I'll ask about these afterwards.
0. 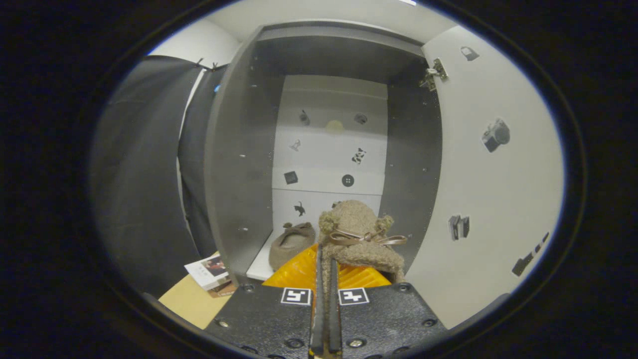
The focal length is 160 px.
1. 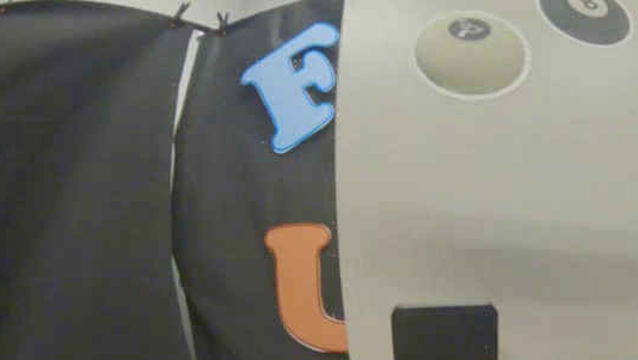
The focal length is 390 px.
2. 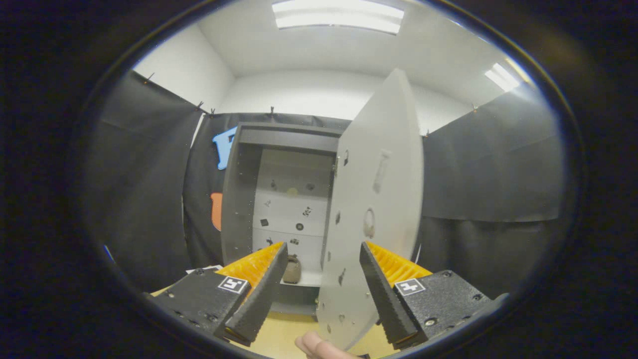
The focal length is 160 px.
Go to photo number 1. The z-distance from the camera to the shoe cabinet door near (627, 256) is 4.4 in.
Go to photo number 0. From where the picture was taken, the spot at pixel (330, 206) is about 19.7 in away.
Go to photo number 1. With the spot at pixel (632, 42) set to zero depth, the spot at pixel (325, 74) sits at 35.8 in.
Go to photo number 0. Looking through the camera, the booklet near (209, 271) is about 16.9 in away.
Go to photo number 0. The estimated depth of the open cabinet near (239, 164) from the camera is 10.4 in.
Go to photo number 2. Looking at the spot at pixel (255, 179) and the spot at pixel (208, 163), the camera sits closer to the spot at pixel (255, 179).
